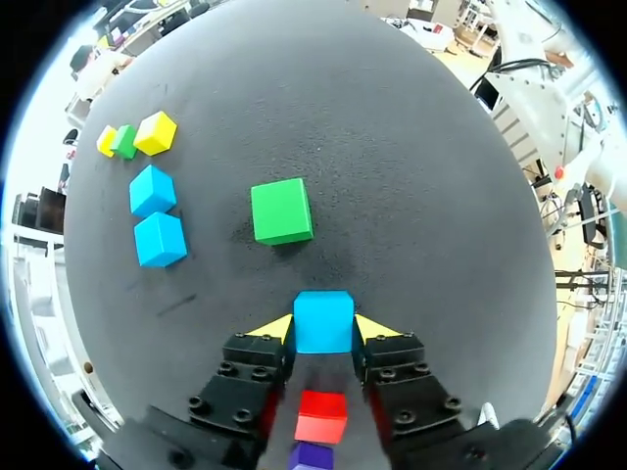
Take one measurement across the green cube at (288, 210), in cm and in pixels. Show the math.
Real span ≈ 3.1 cm
Endpoints: (251, 217), (309, 207)
Span in the image = √((309 − 251)² + (217 − 207)²) = 59 px
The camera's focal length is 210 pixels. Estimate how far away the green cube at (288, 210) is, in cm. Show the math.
Distance from the camera = focal length × real span ÷ span in the image = 210 × 3.1 ÷ 59 = 11.0 cm
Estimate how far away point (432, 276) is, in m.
0.130
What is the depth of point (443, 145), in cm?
14.2
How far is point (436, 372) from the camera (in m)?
0.120
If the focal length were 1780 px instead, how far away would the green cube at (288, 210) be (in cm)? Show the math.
Distance from the camera = focal length × real span ÷ span in the image = 1780 × 3.1 ÷ 59 = 93.5 cm
